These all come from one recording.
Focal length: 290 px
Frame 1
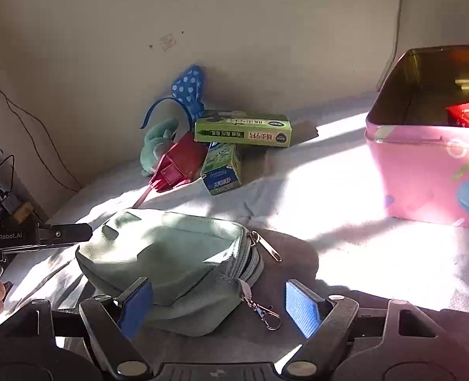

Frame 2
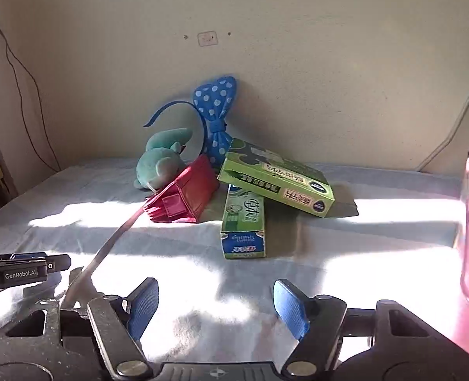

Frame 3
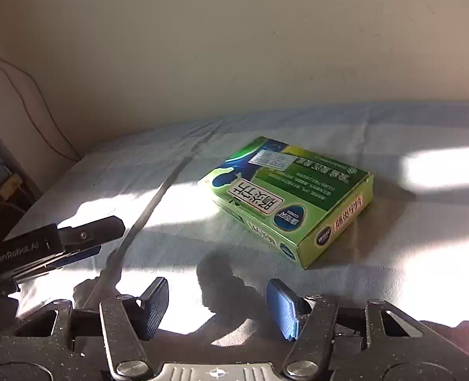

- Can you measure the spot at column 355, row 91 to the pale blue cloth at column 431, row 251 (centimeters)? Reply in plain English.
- Around 26.7 cm.
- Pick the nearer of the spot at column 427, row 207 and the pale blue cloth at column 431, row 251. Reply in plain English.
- I'd say the pale blue cloth at column 431, row 251.
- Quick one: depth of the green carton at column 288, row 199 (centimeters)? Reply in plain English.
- 19.7 cm from the camera.
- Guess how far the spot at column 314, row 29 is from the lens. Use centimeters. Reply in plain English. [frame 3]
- The spot at column 314, row 29 sits about 31.6 cm away.
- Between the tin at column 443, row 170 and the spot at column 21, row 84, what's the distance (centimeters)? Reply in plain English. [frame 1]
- Estimated: 97.5 cm.
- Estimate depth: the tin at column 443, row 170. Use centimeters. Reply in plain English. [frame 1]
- Estimated at 13.5 cm.
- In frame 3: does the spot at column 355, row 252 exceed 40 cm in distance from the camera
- No
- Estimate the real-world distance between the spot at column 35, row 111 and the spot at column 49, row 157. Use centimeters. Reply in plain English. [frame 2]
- Looks like 14.5 cm.
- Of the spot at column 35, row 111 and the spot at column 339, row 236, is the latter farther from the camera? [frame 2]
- No
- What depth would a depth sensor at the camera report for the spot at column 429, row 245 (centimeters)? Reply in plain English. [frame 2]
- I'd say 24.2 cm.
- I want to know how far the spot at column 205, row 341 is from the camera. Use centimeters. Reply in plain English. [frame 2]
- I'd estimate 19.0 cm.
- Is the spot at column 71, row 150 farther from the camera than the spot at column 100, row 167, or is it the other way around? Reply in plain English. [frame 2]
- Looks like the spot at column 71, row 150.
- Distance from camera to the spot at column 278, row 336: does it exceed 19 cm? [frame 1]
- No
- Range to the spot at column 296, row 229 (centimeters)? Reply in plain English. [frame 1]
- I'd say 21.8 cm.
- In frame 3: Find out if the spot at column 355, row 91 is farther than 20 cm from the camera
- Yes
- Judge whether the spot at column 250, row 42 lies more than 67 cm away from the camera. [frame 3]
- No
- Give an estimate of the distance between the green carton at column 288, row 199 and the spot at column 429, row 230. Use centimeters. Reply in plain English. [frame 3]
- About 10.3 cm apart.
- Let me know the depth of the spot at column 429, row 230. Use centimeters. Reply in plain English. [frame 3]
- Approximately 16.3 cm.
